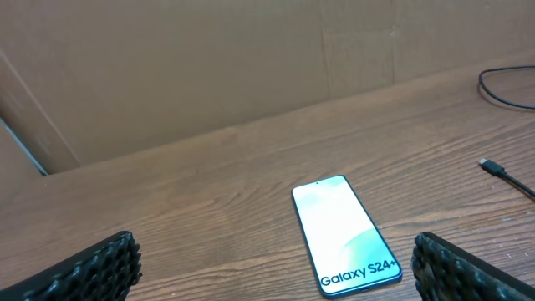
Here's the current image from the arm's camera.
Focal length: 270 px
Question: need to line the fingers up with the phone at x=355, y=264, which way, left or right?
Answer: right

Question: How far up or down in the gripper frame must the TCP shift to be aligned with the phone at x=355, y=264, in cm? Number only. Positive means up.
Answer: -13.5

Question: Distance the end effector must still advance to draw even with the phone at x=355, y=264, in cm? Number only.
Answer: 11.0

